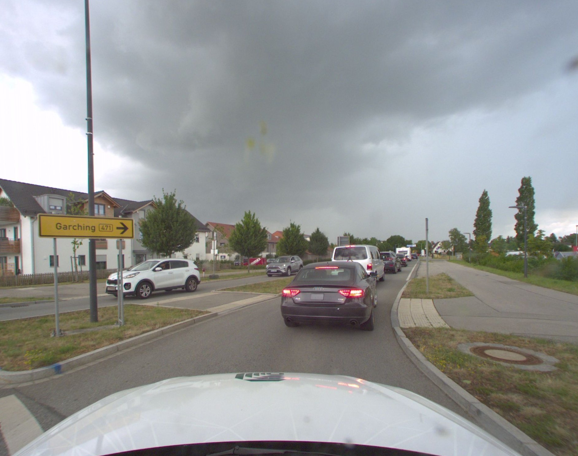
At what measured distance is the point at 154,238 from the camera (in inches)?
854

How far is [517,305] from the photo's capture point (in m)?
8.56

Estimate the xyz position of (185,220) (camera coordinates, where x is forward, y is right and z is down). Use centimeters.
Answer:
(2254, -815, -56)

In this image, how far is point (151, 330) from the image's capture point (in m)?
5.77

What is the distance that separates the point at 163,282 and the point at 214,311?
17.9 ft

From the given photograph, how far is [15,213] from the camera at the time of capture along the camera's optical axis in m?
25.8

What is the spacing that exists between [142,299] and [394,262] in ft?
56.2

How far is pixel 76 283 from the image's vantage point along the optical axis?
21.8 metres

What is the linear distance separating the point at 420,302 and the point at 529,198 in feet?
250

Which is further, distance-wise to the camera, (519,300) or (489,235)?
(489,235)

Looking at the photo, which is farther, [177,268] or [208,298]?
[177,268]

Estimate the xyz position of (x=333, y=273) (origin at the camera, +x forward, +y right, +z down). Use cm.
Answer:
(573, 79, 85)

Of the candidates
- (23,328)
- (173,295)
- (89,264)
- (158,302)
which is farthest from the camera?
(89,264)

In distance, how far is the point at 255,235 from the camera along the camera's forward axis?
33.1 meters

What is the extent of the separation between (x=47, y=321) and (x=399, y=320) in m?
8.41

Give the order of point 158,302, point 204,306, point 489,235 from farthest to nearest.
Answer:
point 489,235
point 158,302
point 204,306

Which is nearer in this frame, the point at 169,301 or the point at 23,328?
the point at 23,328

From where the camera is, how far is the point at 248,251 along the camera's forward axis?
106 ft

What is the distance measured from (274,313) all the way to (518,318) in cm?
543

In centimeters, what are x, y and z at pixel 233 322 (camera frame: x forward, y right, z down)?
(682, -136, 223)

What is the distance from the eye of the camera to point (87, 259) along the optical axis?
29.7m

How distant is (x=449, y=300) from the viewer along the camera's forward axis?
30.7 feet

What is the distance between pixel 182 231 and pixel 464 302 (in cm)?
1844
